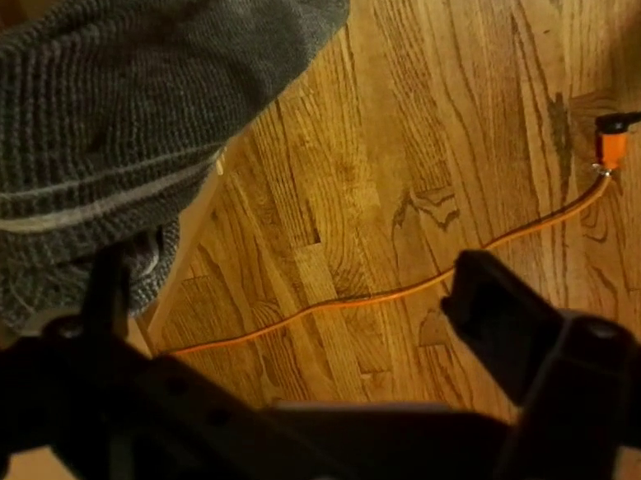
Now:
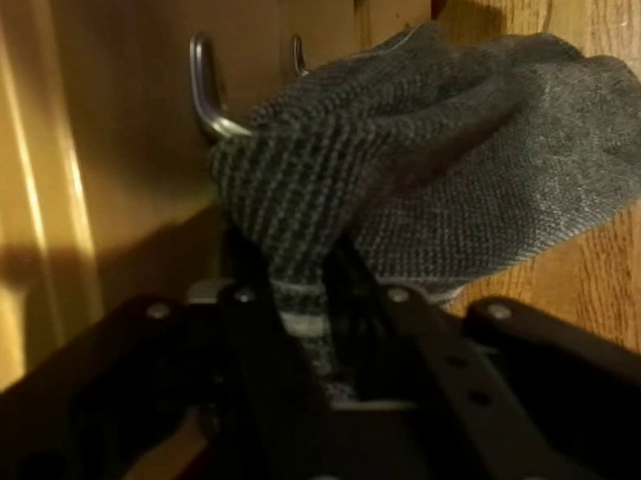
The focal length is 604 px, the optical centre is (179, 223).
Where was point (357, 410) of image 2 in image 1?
on the gripper
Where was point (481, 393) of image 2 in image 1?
on the gripper
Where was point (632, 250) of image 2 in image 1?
[432, 82]
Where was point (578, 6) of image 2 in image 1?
out of view
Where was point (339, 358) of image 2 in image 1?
moved
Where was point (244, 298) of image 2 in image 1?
on the gripper
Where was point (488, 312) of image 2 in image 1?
on the gripper
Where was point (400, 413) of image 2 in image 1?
on the gripper
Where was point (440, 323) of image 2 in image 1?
on the gripper
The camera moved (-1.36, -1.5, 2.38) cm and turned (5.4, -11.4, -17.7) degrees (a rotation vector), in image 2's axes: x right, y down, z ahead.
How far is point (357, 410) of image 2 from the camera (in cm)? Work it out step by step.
Match in image 1: it moves with the camera, so can't triangulate
Depth by eye ≈ 9.6 cm
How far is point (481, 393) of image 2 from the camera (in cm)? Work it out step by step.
Match in image 1: it moves with the camera, so can't triangulate
Depth by eye ≈ 9.0 cm
